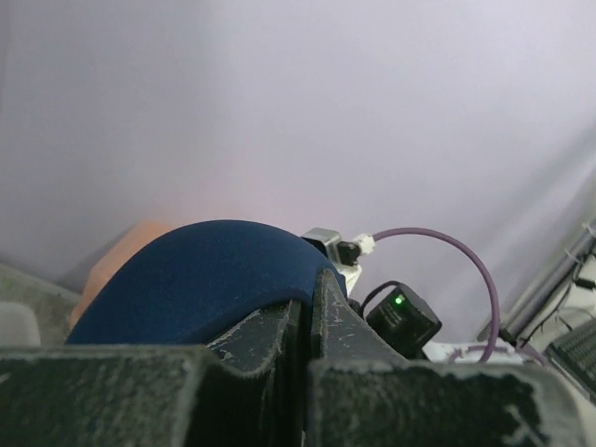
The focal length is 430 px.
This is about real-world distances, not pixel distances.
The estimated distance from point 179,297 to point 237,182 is 67.5 cm.
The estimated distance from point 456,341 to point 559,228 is 31.9 cm.
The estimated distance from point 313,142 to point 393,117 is 14.1 cm.
